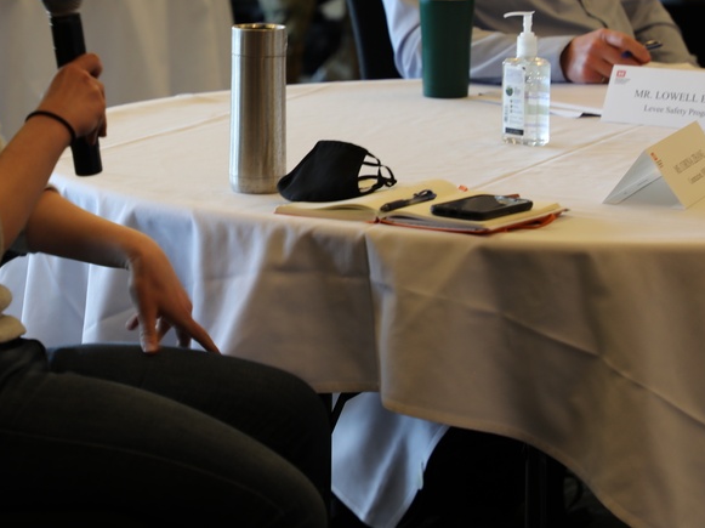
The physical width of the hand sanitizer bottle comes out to 6 centimeters.
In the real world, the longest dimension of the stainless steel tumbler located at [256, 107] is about 22 centimeters.
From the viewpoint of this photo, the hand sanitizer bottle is 319 centimeters away.
